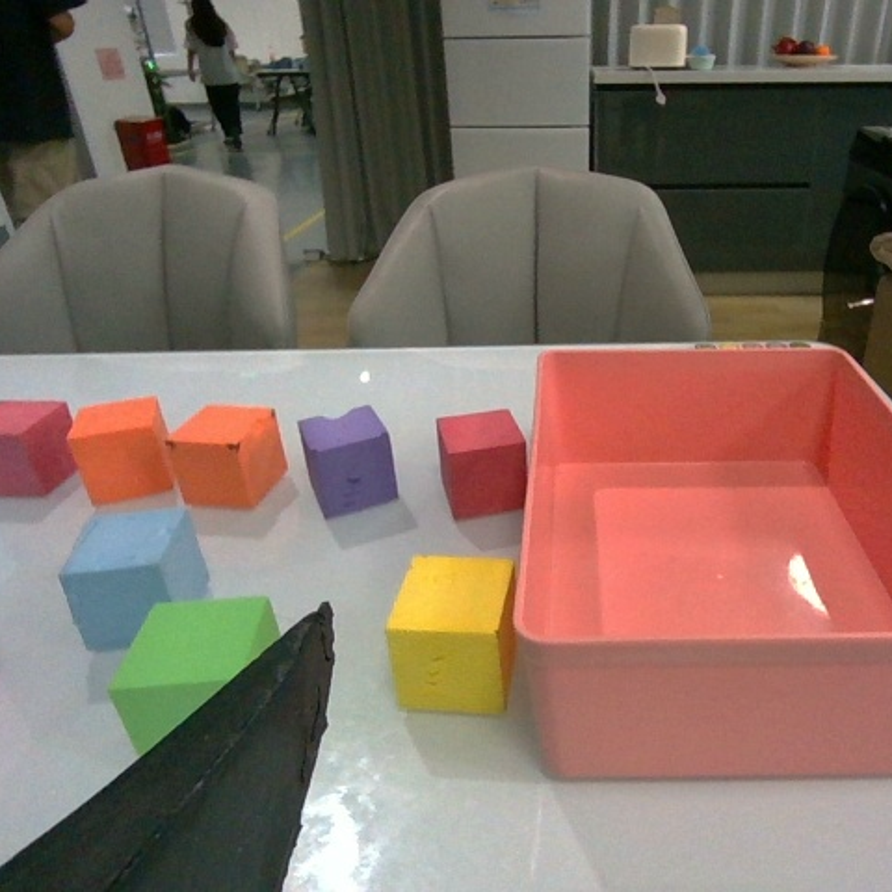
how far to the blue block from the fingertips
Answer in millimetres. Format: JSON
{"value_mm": 417}
